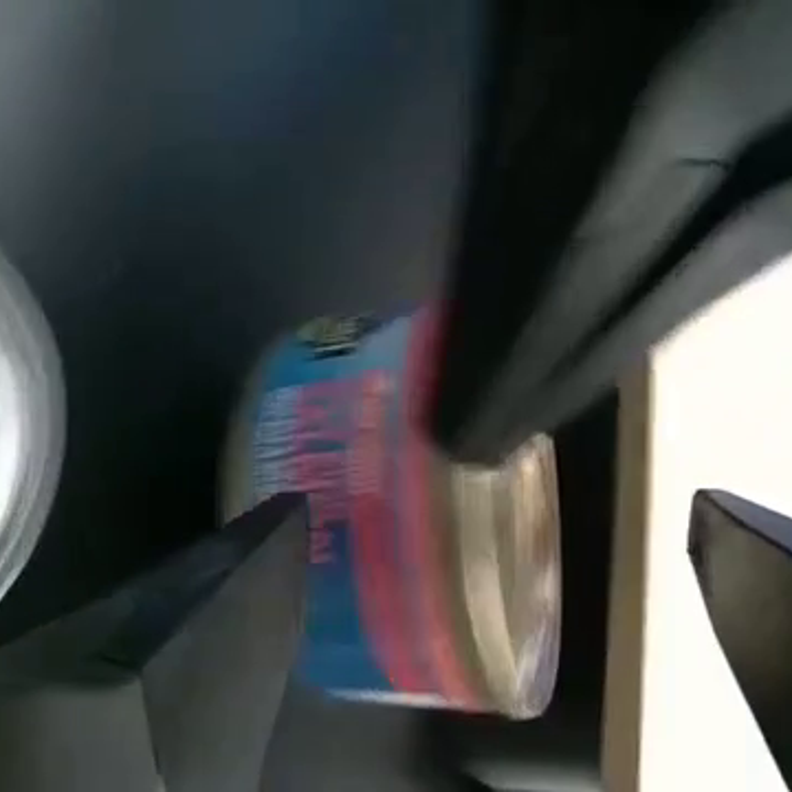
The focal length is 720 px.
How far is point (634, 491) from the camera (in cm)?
20.8
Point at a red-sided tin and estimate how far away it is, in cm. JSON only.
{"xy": [394, 529], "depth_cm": 11.3}
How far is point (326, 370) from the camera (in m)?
0.126
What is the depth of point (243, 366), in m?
0.173
